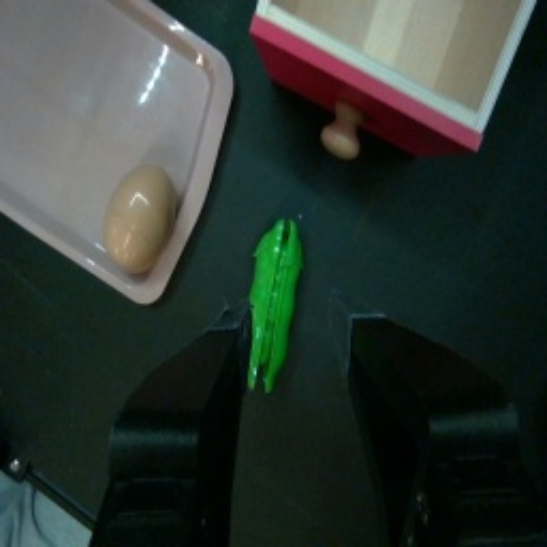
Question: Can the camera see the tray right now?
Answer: yes

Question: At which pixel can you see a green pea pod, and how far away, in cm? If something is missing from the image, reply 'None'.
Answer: (x=276, y=308), 23.3 centimeters

